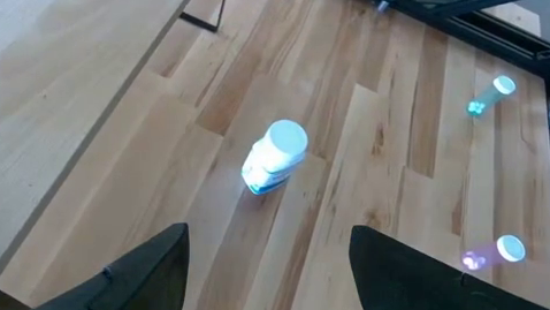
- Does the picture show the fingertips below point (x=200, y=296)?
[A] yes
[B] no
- [B]
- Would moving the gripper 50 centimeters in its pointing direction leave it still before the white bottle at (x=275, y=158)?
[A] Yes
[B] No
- [B]
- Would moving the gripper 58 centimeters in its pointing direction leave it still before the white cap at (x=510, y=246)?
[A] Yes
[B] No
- [B]
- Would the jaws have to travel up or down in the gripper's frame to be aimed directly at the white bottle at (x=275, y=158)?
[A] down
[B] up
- [A]
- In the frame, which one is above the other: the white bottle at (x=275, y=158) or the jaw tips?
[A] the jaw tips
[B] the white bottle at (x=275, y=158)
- [B]
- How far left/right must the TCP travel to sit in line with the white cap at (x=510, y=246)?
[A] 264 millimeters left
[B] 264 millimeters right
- [B]
